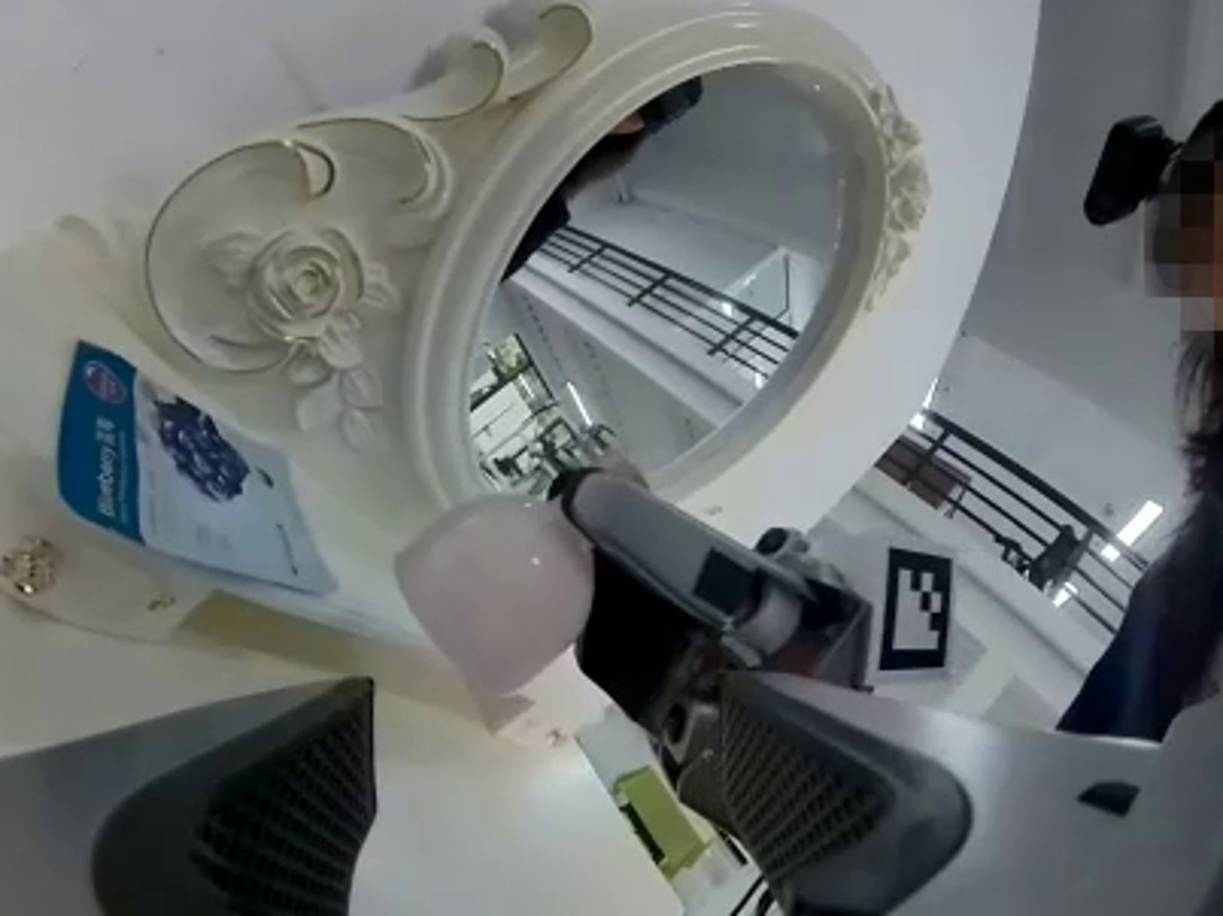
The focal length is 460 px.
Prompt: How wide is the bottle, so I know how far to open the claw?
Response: 0.069 m

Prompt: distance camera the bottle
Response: 0.158 m

